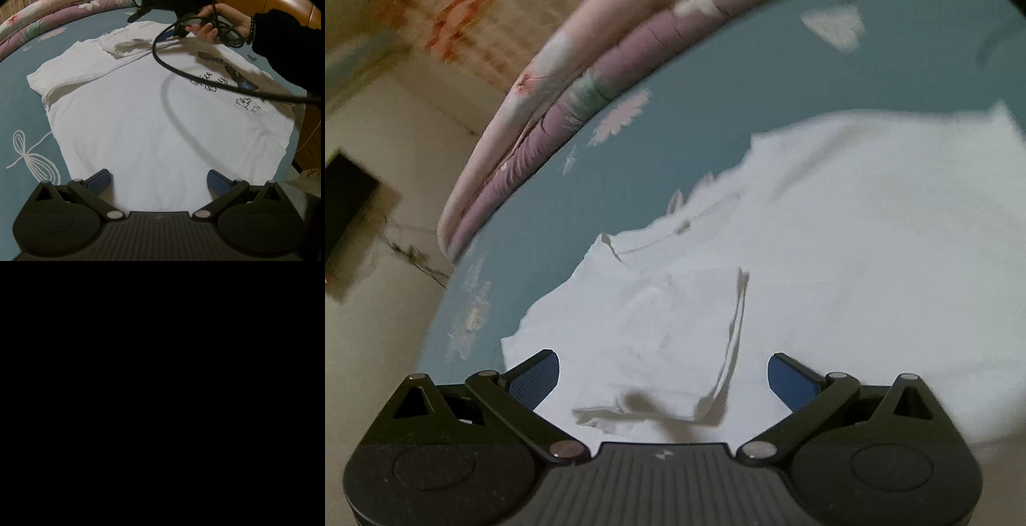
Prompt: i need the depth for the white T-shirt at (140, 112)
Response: 20.4 centimeters

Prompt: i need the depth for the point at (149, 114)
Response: 20.3 centimeters

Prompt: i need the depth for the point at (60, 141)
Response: 16.9 centimeters

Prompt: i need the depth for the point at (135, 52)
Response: 29.3 centimeters

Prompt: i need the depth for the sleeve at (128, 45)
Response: 31.2 centimeters

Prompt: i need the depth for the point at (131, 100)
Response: 21.4 centimeters

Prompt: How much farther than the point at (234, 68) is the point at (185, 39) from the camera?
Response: 5.7 centimeters

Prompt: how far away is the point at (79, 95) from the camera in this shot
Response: 21.6 centimeters

